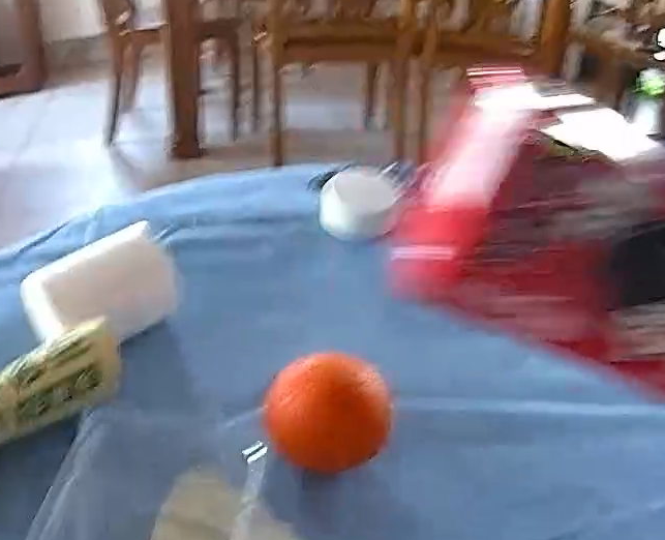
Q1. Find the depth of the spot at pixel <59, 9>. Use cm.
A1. 306.1 centimetres

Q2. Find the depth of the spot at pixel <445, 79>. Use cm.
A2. 311.8 centimetres

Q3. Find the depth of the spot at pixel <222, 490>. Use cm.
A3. 18.4 centimetres

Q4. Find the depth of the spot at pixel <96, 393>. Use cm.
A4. 18.8 centimetres

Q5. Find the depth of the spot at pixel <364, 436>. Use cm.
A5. 17.9 centimetres

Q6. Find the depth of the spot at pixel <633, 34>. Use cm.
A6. 271.5 centimetres

